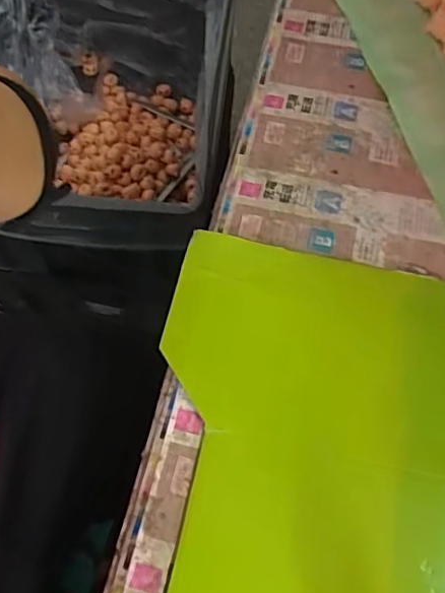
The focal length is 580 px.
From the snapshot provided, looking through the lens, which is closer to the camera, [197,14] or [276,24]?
[276,24]

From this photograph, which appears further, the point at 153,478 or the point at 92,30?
the point at 92,30

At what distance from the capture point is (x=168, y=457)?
0.38m

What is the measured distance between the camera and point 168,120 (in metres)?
1.11

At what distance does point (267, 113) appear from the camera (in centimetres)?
51.0

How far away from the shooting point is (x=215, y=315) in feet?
1.37

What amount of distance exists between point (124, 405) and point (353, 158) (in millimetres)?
310

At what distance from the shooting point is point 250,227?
1.498ft

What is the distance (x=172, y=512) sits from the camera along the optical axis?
1.197 feet

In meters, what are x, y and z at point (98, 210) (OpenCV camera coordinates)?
(-0.170, -0.117, 0.780)

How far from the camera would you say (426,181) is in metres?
0.47

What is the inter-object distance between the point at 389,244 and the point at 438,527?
20.3 cm

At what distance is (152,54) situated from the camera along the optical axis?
1179mm

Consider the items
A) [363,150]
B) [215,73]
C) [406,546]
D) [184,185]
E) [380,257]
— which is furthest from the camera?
[184,185]

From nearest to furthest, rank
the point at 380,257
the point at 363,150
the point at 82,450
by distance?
the point at 380,257
the point at 363,150
the point at 82,450

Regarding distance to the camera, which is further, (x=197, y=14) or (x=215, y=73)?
(x=197, y=14)

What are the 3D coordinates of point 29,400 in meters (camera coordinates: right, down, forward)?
(-0.183, 0.099, 0.545)

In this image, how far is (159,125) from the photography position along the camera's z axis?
1083 mm

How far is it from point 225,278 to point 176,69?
2.916ft

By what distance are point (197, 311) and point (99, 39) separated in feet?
3.06

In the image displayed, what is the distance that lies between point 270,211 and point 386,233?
0.09 metres

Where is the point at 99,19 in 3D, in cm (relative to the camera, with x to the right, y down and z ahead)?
(-24.2, -54.2, 111.2)

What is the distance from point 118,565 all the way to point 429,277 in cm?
29.2
